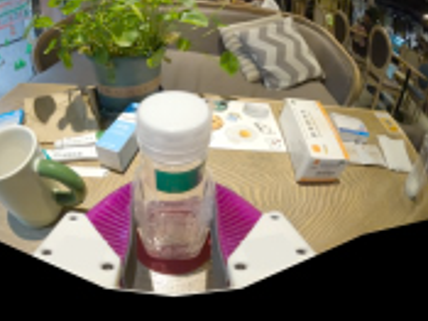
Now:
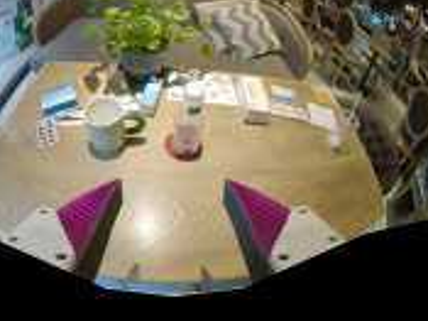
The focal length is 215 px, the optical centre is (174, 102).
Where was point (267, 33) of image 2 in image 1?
[306, 55]
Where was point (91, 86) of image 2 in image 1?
[41, 114]
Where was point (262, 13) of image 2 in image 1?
[298, 33]
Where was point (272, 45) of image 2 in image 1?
[312, 70]
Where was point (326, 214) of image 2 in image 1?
out of view
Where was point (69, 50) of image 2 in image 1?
[66, 77]
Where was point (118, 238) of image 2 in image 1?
out of view
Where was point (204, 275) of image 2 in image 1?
out of view
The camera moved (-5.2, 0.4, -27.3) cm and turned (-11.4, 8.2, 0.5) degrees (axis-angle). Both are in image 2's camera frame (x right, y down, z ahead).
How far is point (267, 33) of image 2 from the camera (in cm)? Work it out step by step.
Match in image 1: (306, 55)
Lens distortion: too large to triangulate
Depth ≈ 127.8 cm
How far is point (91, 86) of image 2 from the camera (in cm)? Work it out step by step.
Match in image 1: (41, 114)
Lens distortion: too large to triangulate
Depth ≈ 56.3 cm
